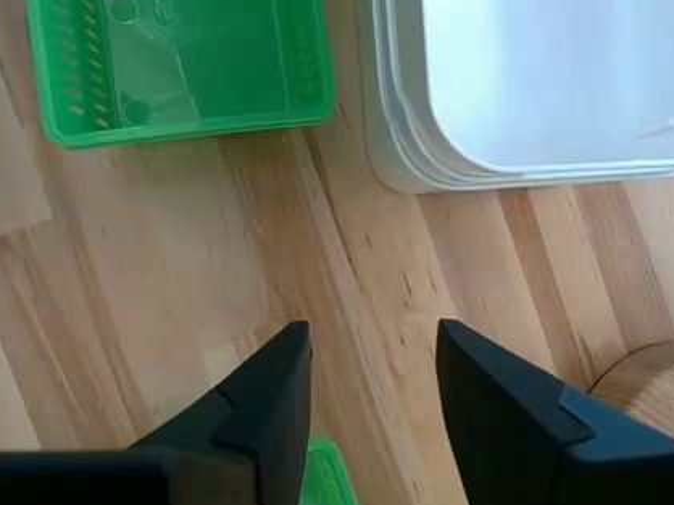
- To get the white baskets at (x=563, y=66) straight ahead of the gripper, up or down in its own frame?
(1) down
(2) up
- (2)
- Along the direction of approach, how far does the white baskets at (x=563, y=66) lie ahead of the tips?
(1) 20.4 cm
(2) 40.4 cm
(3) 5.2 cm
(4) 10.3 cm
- (1)
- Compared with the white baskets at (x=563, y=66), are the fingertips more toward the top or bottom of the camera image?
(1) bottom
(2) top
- (1)
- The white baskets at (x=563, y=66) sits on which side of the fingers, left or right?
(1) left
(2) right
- (2)
